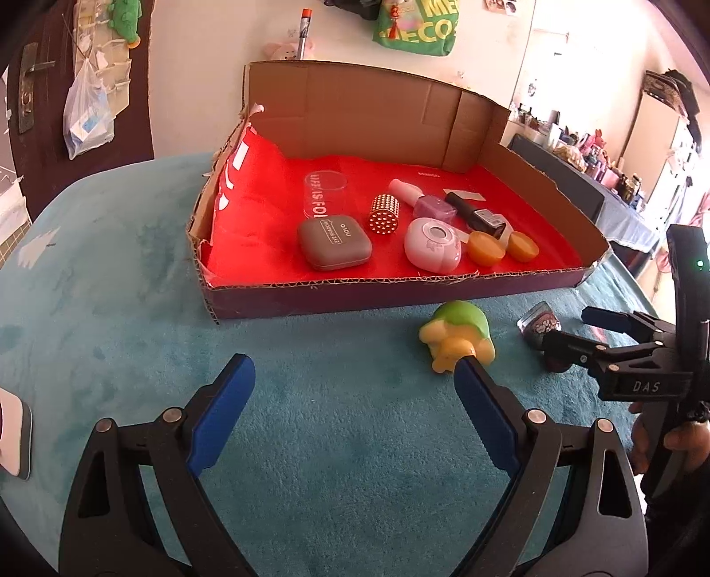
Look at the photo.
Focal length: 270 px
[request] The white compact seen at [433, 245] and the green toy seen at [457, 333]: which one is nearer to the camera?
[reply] The green toy, it seems.
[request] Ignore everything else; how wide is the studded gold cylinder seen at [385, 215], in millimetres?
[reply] It measures about 23 millimetres.
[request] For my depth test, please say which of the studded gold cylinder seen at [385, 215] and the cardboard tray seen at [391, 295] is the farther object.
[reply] The studded gold cylinder lies farther out.
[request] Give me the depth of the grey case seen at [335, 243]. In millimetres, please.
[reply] Somewhere near 186 millimetres.
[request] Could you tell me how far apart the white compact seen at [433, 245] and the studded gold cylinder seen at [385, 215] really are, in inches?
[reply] Straight line: 1.9 inches.
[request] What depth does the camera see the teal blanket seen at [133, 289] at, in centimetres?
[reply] It's about 15.4 centimetres away.
